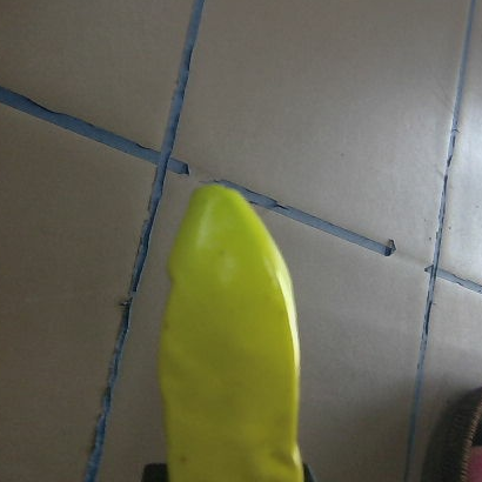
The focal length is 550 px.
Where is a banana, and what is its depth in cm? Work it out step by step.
Position in the image: (229, 335)
Opposite edges: (161, 336), (296, 332)
Size in the image = sqrt((296 - 161)**2 + (336 - 332)**2) = 135 px
True size ~ 3.6 cm
Depth = focal length * true size / size in the image = 550 * 3.6 / 135 = 14.7 cm
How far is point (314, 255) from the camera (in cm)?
52.4
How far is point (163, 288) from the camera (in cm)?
42.2
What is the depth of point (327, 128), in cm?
53.6
